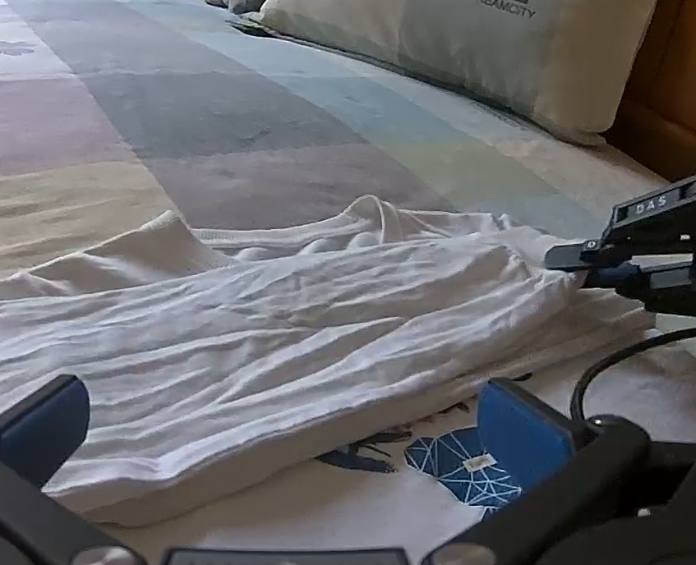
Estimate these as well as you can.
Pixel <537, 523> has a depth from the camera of 7 cm.
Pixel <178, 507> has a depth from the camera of 21 cm.
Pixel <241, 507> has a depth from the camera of 22 cm.
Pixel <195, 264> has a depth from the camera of 35 cm.
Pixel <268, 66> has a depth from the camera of 80 cm.
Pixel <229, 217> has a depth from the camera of 41 cm.
